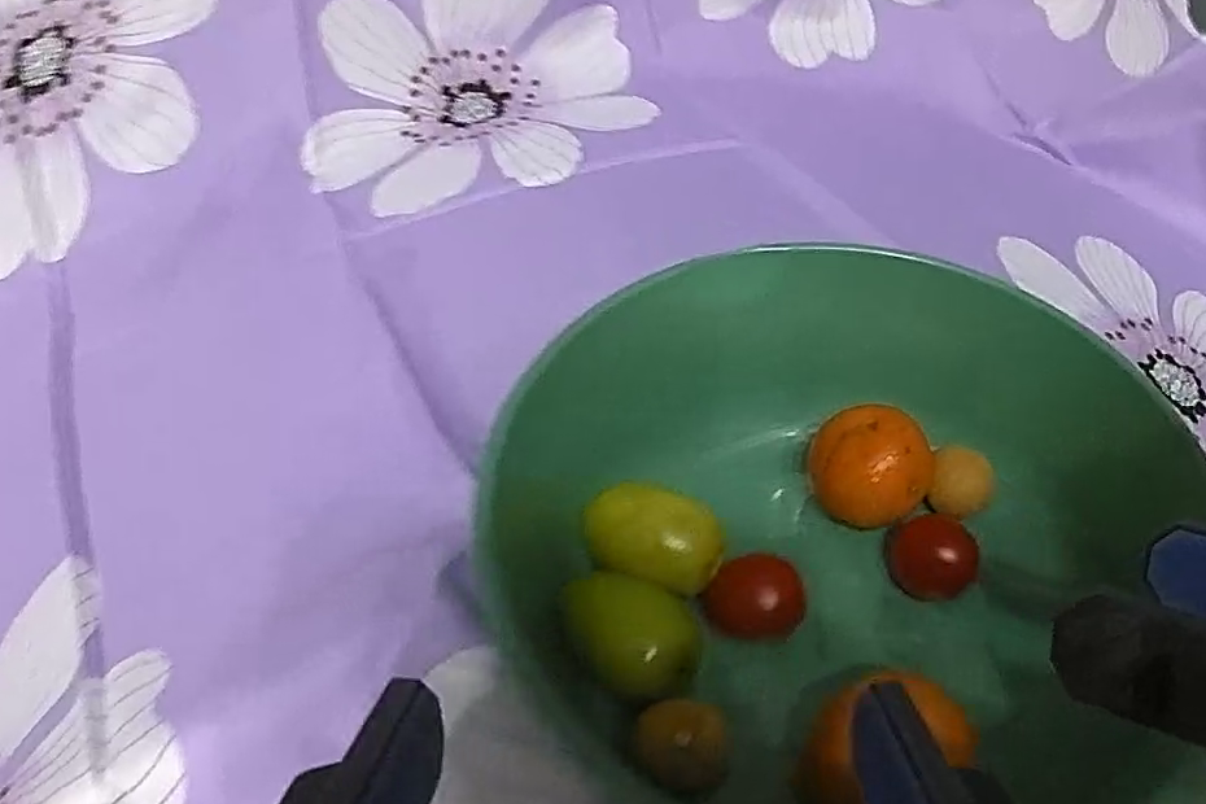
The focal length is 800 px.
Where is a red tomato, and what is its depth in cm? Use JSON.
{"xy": [751, 597], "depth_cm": 23.3}
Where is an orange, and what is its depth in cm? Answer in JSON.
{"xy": [865, 462], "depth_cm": 25.4}
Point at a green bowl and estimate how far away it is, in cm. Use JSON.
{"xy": [700, 380], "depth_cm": 26.7}
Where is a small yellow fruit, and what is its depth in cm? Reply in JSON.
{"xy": [960, 492], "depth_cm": 26.3}
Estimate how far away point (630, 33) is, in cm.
52.4
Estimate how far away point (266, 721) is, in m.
0.201
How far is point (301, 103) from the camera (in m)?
0.427
